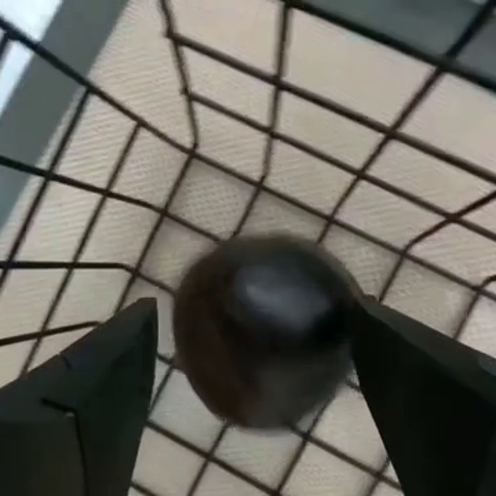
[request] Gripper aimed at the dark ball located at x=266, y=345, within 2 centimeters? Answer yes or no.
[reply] Yes
